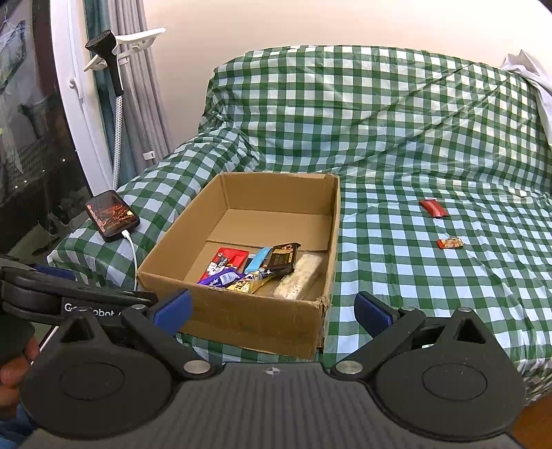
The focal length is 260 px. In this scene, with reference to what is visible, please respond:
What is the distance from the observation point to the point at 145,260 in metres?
0.363

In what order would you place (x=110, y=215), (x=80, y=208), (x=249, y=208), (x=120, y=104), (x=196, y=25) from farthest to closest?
(x=80, y=208) → (x=196, y=25) → (x=120, y=104) → (x=249, y=208) → (x=110, y=215)

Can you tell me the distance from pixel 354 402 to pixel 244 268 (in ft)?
1.406

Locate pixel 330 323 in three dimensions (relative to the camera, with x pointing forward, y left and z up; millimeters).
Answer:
(388, -92, -147)

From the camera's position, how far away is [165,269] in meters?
0.410

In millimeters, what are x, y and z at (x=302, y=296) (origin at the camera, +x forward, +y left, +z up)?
(391, -45, -101)

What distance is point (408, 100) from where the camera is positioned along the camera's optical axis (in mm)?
641

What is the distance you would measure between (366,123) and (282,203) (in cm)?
38.8

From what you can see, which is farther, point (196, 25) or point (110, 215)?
point (196, 25)

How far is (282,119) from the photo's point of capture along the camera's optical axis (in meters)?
0.772

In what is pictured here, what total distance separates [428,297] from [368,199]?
349mm

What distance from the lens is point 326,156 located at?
0.770 m

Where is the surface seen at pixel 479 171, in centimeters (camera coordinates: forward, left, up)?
(63.2, -67.9, 19.7)

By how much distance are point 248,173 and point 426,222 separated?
450mm

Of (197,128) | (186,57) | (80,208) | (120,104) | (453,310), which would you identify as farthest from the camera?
(80,208)

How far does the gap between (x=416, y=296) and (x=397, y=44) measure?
825mm

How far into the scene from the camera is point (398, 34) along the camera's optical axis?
62.0 centimetres

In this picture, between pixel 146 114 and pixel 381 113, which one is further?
pixel 146 114

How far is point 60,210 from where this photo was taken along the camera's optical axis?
1.809 metres

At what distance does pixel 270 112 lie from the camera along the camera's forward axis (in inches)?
30.43

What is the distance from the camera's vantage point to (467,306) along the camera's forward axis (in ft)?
1.153

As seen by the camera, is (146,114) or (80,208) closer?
(146,114)

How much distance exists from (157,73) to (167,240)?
38.71 inches
